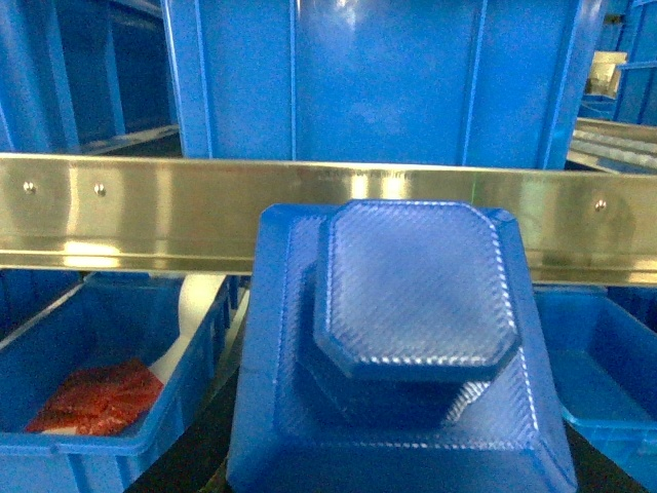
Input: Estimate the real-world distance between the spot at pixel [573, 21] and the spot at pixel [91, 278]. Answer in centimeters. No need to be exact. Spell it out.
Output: one hundred five centimetres
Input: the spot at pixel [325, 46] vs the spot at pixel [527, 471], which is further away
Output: the spot at pixel [325, 46]
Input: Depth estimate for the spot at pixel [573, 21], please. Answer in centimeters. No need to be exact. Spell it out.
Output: twenty-nine centimetres
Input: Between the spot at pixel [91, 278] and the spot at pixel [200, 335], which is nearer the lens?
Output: the spot at pixel [200, 335]
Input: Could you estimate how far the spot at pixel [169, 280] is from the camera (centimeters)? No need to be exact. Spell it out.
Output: one hundred one centimetres
